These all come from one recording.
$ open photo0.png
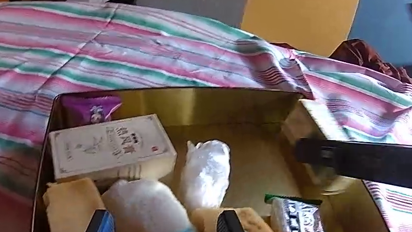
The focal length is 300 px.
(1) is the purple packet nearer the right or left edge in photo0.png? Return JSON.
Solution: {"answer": "left"}
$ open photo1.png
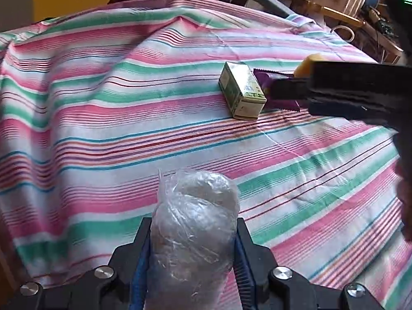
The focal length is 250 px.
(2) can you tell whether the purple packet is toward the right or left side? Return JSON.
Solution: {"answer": "right"}
